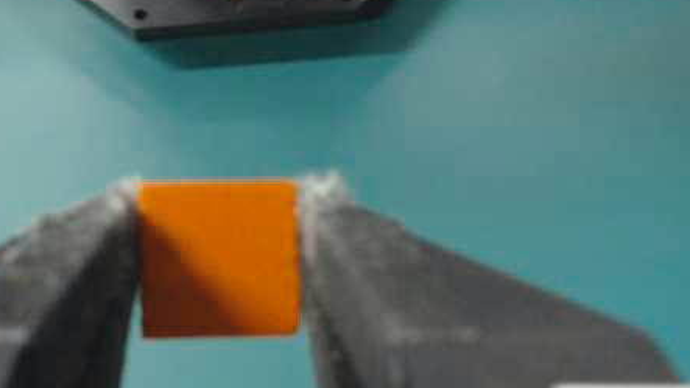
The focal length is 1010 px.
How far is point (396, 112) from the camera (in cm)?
38.7
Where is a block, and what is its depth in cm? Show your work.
Location: (220, 261)
Endpoints: (217, 181), (221, 335)
Span in pixels = sqrt((221 - 217)^2 + (335 - 181)^2) = 154 px
True span: about 2.4 cm
Distance = focal length * true span / span in pixels = 1010 * 2.4 / 154 = 15.7 cm
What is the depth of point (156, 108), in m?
0.399
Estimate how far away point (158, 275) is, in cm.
15.5
